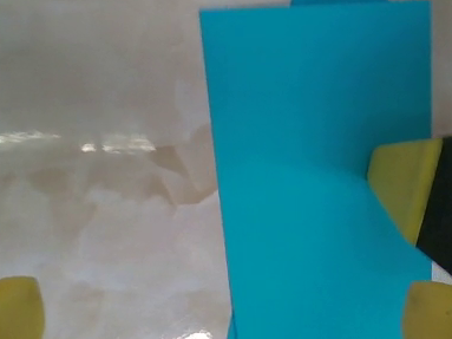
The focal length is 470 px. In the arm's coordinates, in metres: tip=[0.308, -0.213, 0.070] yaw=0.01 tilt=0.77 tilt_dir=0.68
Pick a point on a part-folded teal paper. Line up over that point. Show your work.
Part-folded teal paper: pixel (315, 84)
Going straight down, the gripper lands at: (110, 246)
Error right in the image ~ 0.084 m
Error up in the image ~ 0.053 m
Image right, in the arm's axes = (cos(yaw), sin(yaw)) = (cos(0.01), sin(0.01)) = (1.000, 0.010)
Image up, in the arm's axes = (-sin(yaw), cos(yaw)) = (-0.010, 1.000)
Move = error right * image right + error up * image up = 0.084 * (1.000, 0.010) + 0.053 * (-0.010, 1.000) = (0.083, 0.054) m
Goal = tip + move = (0.308, -0.213) + (0.083, 0.054) = (0.391, -0.159) m
Distance to move = sqrt(0.083**2 + 0.054**2) = 0.099 m
Lined up already (within 0.02 m)? 0.099 >= 0.02, so no
